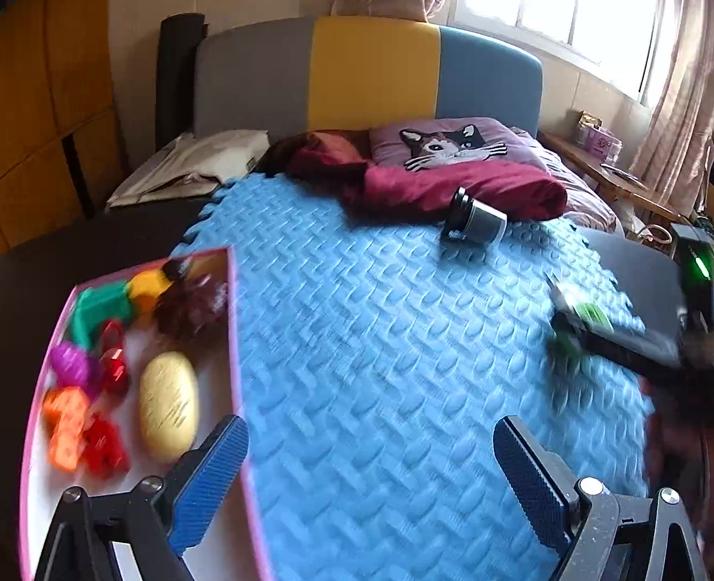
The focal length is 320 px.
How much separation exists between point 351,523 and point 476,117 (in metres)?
1.056

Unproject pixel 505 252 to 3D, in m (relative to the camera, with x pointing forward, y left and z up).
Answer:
(0.352, -0.176, 0.049)

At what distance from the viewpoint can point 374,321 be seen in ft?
0.849

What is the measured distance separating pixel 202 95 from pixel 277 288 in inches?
35.83

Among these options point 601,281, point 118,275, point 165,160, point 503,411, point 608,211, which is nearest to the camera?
point 503,411

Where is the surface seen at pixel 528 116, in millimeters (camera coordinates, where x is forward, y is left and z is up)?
(851, -561, 605)

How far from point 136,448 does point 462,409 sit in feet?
0.761

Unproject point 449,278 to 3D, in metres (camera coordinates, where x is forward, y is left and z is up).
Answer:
(0.306, -0.091, 0.013)

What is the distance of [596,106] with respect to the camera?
1.014 metres

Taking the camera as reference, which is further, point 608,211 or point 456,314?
point 608,211

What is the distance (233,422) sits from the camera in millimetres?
99

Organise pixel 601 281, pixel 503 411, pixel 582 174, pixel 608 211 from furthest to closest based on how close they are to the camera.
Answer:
1. pixel 582 174
2. pixel 608 211
3. pixel 601 281
4. pixel 503 411

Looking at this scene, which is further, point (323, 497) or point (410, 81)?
point (410, 81)

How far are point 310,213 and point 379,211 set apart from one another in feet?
0.274

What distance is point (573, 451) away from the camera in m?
0.175

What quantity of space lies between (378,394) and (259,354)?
0.308 ft

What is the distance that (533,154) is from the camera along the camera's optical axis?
60.1 cm

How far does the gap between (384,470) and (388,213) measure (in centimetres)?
28.5

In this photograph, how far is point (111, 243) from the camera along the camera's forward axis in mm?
374

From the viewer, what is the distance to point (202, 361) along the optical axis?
0.711ft

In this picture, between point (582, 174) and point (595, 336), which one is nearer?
point (595, 336)

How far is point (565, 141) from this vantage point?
3.484 feet

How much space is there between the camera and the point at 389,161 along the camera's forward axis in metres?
0.738
